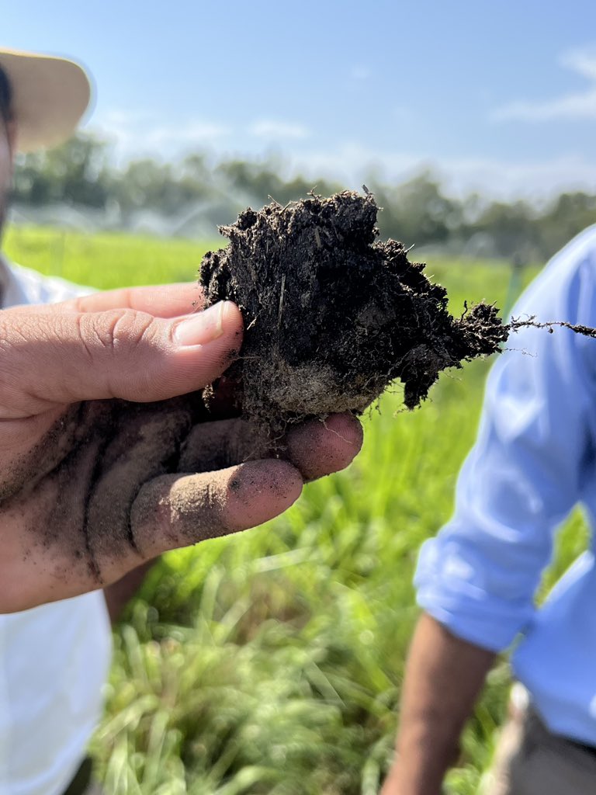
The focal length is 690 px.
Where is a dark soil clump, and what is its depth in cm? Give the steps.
Position in the image: (336, 310)
Edges: (202, 262), (489, 353)
Span in pixels = √((489 − 202)² + (353 − 262)²) = 301 px
True span ≈ 7.5 cm
Depth = focal length × true span / span in pixels = 690 × 7.5 / 301 = 17.2 cm
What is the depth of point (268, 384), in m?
0.18
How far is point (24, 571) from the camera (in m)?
0.19
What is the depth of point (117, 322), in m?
0.17
